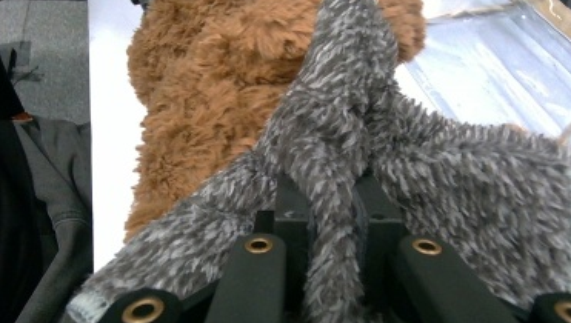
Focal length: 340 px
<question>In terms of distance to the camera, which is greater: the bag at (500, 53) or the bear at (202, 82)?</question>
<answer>the bag</answer>
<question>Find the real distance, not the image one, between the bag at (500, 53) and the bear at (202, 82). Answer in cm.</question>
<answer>roughly 34.1 centimeters</answer>
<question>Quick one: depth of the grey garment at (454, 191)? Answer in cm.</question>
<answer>roughly 9.1 centimeters</answer>
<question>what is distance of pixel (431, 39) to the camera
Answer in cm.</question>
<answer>roughly 36.1 centimeters</answer>
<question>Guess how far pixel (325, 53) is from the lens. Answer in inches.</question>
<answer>roughly 3.9 inches</answer>
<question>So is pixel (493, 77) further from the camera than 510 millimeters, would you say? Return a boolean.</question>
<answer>false</answer>
